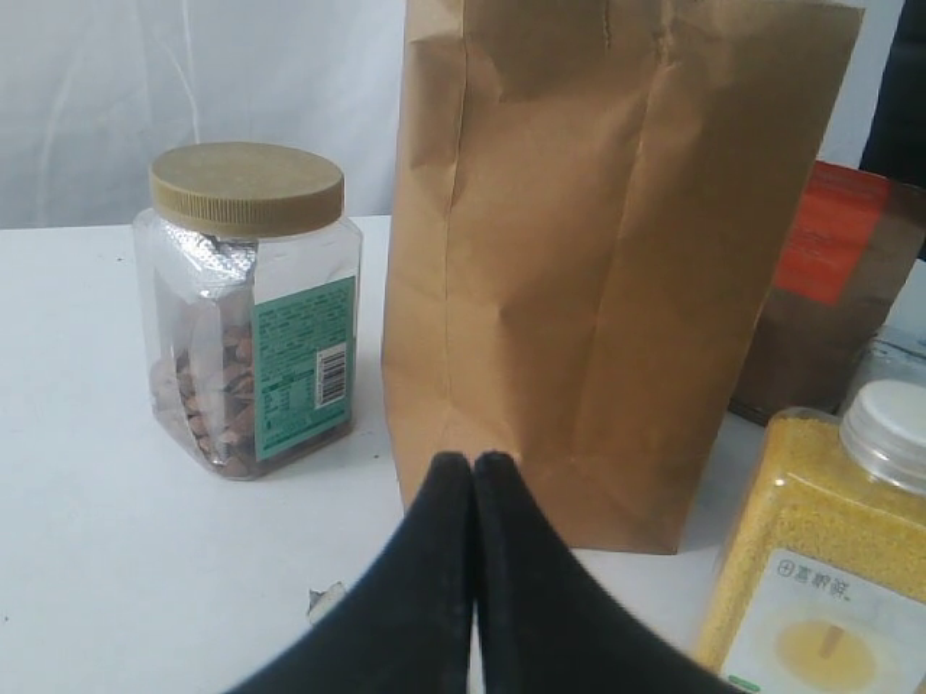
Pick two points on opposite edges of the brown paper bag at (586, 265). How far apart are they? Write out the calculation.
True span: about 16.4 cm
Endpoints: (391, 252), (769, 279)
Span in the image = sqrt((769 - 391)^2 + (279 - 252)^2) = 379 px
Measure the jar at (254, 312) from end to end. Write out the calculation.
True span: about 17.9 cm
Endpoints: (238, 143), (270, 469)
Span in the image = sqrt((270 - 238)^2 + (469 - 143)^2) = 328 px
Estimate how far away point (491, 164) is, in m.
0.280
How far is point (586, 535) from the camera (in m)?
0.371
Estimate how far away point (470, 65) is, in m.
0.264
